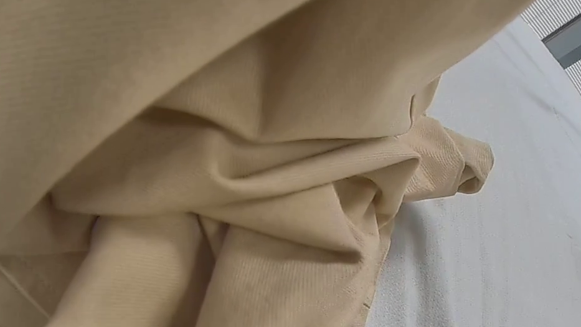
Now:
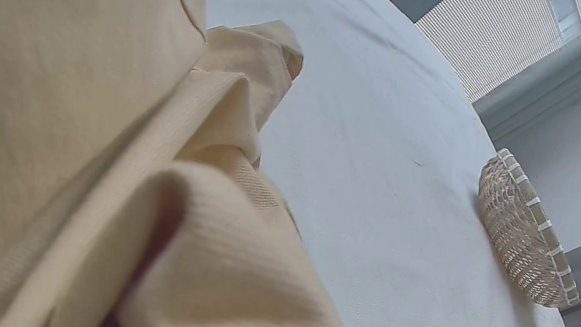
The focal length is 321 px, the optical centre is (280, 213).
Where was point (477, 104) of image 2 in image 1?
out of view
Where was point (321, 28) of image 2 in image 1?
[512, 104]
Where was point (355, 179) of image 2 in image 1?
[532, 250]
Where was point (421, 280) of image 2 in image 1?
out of view
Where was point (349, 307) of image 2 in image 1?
out of view
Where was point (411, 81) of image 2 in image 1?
[568, 147]
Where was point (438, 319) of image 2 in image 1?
out of view
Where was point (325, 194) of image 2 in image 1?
[518, 261]
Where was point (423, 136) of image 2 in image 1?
[574, 207]
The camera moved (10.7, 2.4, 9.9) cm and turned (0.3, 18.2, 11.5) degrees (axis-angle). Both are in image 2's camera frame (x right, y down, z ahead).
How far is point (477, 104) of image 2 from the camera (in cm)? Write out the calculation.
Same point in image 1: out of view, so can't triangulate
Depth by eye ~ 150.6 cm
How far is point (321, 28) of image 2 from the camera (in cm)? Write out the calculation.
Same point in image 1: (512, 104)
Lens distortion: too large to triangulate
Depth by eye ~ 35.8 cm
